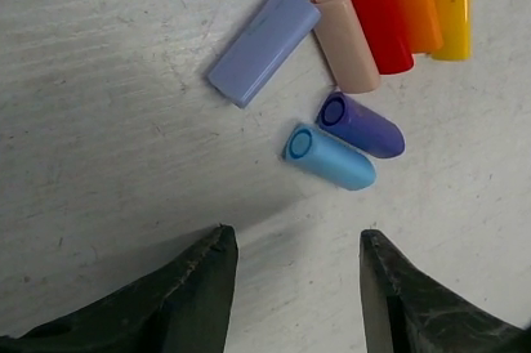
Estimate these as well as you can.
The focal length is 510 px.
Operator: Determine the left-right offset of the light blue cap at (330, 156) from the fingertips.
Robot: Right: 0.4 inches.
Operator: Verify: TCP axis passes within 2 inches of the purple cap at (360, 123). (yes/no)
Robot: Yes.
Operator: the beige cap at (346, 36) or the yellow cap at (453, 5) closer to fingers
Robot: The beige cap.
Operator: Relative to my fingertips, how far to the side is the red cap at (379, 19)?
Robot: Right: 0.9 inches.
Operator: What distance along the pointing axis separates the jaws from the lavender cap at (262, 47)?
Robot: Approx. 0.8 inches.
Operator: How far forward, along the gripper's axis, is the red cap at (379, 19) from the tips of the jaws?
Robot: Approx. 1.6 inches.
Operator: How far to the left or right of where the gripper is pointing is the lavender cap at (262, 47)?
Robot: Left: 0.3 inches.
